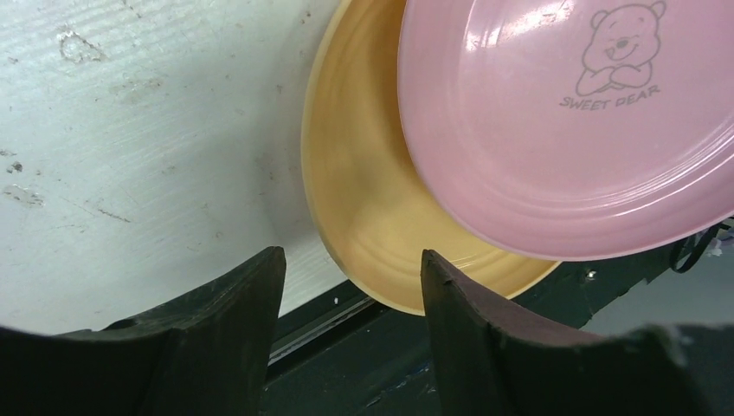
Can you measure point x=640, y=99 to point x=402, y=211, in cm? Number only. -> 12.6
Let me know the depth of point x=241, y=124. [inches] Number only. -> 6.3
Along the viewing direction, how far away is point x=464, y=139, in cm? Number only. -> 17.7
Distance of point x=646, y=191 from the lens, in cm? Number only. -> 19.7
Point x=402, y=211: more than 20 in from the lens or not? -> no
